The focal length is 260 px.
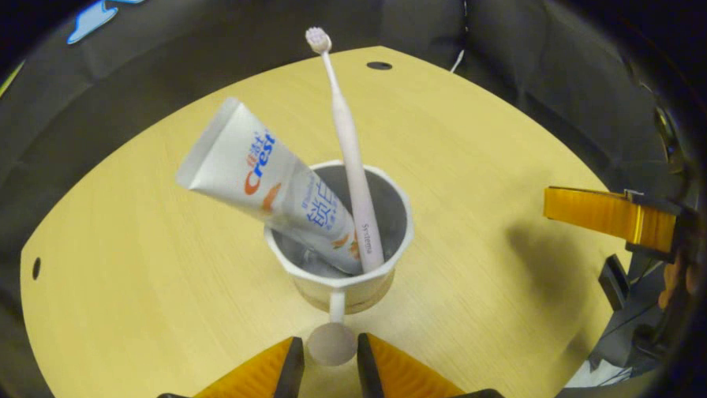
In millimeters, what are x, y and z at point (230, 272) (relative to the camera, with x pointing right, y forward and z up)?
(-131, 230, -86)

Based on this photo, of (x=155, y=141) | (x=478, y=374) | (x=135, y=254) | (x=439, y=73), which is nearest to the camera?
(x=478, y=374)

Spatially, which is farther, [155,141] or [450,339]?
[155,141]

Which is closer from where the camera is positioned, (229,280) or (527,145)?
(229,280)

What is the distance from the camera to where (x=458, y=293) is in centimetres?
22.4

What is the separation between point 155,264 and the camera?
0.745ft

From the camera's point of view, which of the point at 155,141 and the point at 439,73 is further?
the point at 439,73

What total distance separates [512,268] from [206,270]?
356 millimetres

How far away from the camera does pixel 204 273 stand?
227mm

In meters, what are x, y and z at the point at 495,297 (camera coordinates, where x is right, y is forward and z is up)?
(0.161, 0.222, -0.113)

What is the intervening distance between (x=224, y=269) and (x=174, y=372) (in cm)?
15.4

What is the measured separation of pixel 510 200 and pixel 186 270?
1.434 ft

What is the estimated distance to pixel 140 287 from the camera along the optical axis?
0.21 m

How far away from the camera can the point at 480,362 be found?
0.18m

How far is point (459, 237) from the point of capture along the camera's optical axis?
26.5 centimetres

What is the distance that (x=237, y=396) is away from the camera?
5.7 centimetres

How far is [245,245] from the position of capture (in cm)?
24.9

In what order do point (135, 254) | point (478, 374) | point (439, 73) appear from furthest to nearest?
point (439, 73)
point (135, 254)
point (478, 374)

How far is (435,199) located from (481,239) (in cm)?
7.9

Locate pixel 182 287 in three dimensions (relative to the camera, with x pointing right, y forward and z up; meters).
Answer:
(-0.191, 0.215, -0.106)

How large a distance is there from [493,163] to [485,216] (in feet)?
0.43

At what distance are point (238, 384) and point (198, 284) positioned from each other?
19.8 centimetres

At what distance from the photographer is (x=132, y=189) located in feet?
0.94
